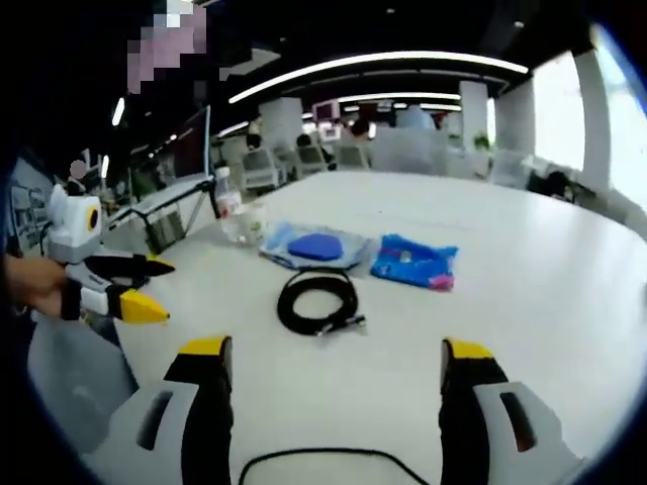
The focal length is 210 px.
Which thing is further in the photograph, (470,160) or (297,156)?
(297,156)

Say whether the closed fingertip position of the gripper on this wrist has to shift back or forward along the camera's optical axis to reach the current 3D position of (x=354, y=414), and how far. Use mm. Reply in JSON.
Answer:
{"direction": "forward", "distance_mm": 20}

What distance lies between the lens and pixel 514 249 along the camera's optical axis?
0.333 metres

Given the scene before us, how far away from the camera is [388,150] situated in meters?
1.119

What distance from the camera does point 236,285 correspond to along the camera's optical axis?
0.335 meters

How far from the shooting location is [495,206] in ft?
1.774

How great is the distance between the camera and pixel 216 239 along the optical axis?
509 millimetres

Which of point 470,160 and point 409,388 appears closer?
point 409,388

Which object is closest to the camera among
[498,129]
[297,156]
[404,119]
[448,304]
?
[448,304]

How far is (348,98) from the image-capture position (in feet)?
15.608

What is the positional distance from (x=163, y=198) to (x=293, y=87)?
5563 mm

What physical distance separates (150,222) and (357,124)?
2318mm

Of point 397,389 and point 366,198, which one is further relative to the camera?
point 366,198

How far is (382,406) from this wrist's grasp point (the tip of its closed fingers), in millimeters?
99

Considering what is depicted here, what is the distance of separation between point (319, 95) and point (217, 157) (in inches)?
127.24

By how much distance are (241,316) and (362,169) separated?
2300mm

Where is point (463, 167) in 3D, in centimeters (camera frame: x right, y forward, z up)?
(173.7, 234.0, 105.7)

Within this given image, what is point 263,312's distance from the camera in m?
0.276

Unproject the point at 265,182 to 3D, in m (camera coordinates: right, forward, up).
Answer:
(-0.913, 2.708, 0.865)

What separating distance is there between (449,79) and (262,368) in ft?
20.200

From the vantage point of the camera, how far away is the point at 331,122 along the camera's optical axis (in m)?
3.188

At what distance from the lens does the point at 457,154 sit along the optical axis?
2.326m

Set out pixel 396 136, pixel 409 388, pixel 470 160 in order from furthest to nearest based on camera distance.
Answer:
pixel 470 160, pixel 396 136, pixel 409 388

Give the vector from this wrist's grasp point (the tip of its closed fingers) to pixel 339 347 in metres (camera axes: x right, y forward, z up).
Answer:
(-0.005, 0.092, -0.056)

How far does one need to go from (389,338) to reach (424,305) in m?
0.071

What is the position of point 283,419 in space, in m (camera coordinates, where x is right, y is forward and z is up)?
(-0.045, 0.145, -0.159)

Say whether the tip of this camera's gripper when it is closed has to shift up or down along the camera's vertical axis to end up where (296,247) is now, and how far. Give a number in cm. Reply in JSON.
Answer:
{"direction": "up", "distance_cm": 5.4}
